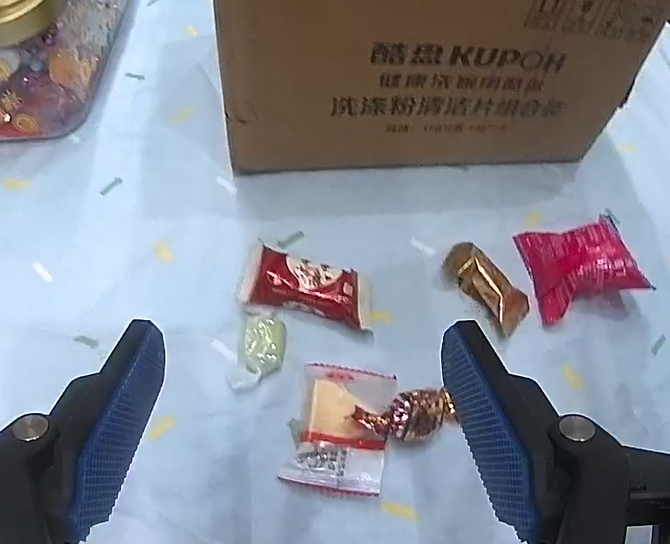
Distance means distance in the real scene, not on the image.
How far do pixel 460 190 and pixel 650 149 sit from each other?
17.8 centimetres

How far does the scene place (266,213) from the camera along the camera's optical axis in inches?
10.77

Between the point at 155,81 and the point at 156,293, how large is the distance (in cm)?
15.9

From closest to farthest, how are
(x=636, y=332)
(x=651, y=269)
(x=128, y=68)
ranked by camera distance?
(x=636, y=332)
(x=651, y=269)
(x=128, y=68)

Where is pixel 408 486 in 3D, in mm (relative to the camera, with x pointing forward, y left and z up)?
(215, -34, -99)

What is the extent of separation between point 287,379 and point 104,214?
138mm

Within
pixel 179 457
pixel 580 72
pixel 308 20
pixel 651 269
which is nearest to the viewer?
pixel 308 20

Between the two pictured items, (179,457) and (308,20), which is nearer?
(308,20)

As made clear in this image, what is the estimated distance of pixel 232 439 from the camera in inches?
8.58

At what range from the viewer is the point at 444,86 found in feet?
0.770

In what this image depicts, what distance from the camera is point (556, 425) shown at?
0.082 m

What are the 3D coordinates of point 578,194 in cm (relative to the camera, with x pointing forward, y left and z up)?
(30.1, -15.9, 4.6)

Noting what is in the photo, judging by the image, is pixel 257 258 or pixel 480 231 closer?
pixel 257 258

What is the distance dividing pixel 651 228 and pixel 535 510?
0.296 m

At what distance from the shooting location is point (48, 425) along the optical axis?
0.076m

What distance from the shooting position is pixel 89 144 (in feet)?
0.933

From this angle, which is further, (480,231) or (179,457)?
(480,231)

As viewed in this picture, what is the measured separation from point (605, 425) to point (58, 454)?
0.253 meters

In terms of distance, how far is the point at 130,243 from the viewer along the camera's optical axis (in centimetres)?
25.7

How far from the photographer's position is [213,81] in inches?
12.51

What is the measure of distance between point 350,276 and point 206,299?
72 millimetres

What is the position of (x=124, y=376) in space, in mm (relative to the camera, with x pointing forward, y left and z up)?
(95, 42, -22)

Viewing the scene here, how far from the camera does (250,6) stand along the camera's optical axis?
18.1cm
